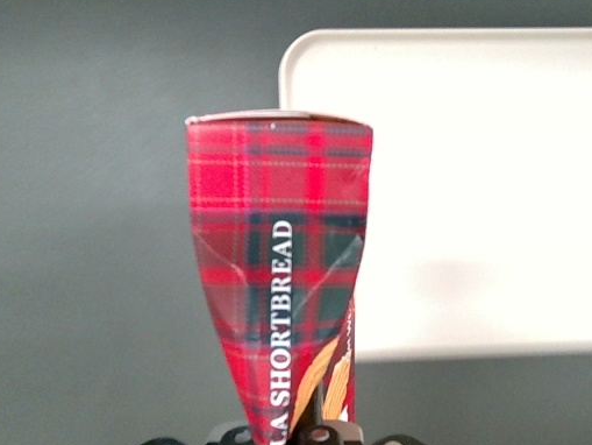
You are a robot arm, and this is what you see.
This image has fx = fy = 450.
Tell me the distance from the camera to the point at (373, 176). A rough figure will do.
Somewhere near 0.38 m.
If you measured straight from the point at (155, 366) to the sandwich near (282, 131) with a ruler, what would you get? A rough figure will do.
This image doesn't seem to have a sandwich in it.
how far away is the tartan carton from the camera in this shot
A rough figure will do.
That's 0.10 m.
